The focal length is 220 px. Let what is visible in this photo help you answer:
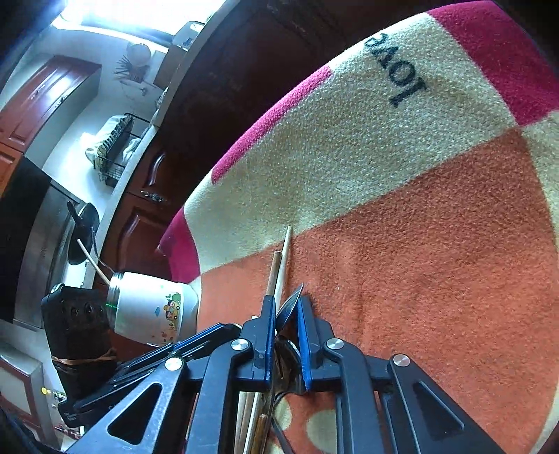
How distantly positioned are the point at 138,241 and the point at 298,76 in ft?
2.959

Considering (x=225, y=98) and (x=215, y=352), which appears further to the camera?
(x=225, y=98)

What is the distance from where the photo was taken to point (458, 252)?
0.072m

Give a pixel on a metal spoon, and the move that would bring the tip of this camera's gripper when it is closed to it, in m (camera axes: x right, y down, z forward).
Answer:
(292,302), offset (0.005, -0.004, -0.002)

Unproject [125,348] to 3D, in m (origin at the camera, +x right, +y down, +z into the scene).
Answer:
(-0.622, 0.397, 0.623)

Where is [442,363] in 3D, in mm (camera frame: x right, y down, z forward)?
(69, 50, 63)

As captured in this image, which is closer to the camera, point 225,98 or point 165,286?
point 165,286

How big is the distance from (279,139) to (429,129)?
0.103m

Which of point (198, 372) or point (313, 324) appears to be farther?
point (313, 324)

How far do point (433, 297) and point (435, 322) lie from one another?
1.2 centimetres

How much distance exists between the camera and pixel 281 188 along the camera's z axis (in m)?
0.157

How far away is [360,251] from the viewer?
114 millimetres

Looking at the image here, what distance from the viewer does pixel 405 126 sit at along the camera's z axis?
0.085 m

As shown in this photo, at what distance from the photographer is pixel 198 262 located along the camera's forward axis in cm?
28.9

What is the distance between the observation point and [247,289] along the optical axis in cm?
19.2

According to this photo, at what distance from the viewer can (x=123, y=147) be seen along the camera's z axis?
43.66 inches

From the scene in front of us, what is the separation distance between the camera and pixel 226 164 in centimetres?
19.2

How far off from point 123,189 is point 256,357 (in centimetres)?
96.0
